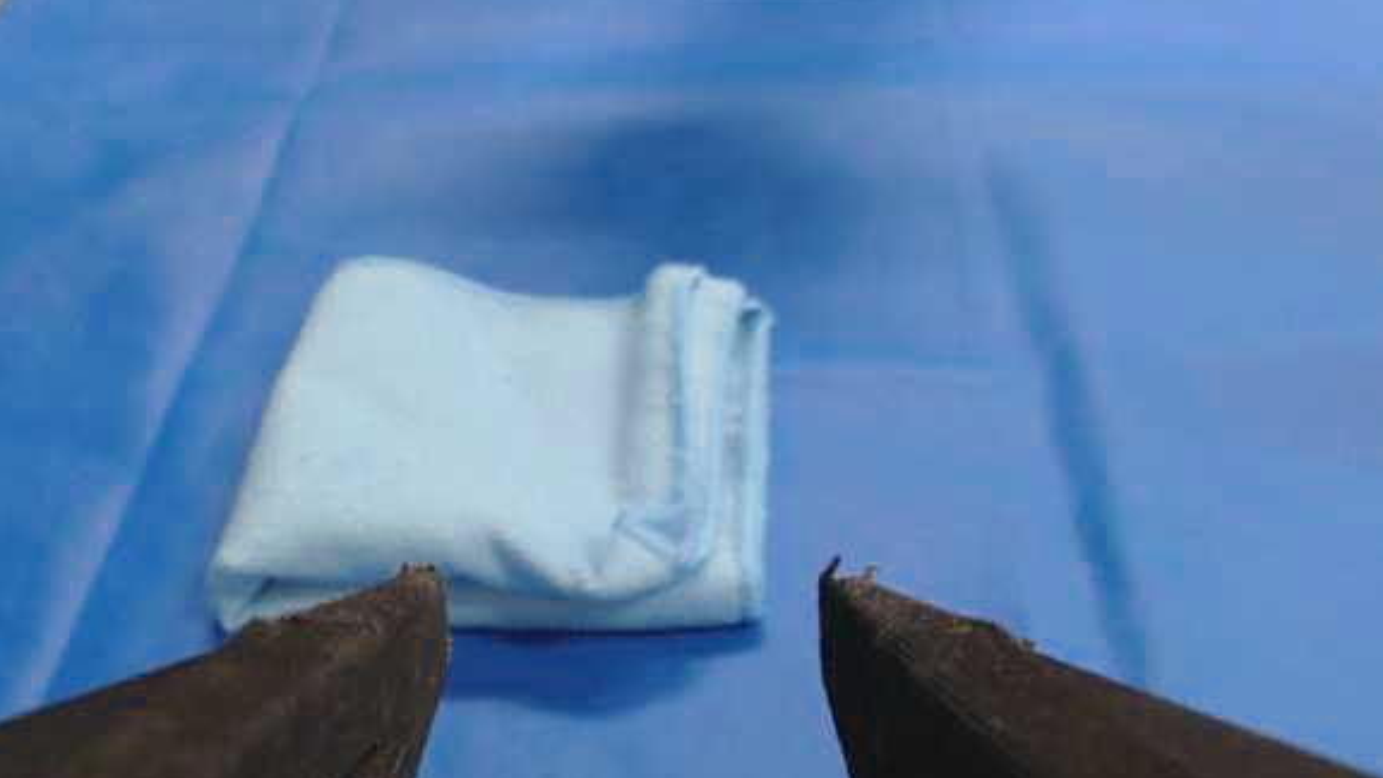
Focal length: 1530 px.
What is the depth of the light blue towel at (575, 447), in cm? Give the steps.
True size ≈ 14.7 cm
Endpoints: (255, 442), (767, 451)
Size in pixels = √((767 - 255)² + (451 - 442)²) = 512 px
Distance from the camera = focal length · true size / size in pixels = 1530 · 14.7 / 512 = 43.9 cm
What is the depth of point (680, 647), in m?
0.40
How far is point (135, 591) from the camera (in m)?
0.43
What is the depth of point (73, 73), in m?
0.67
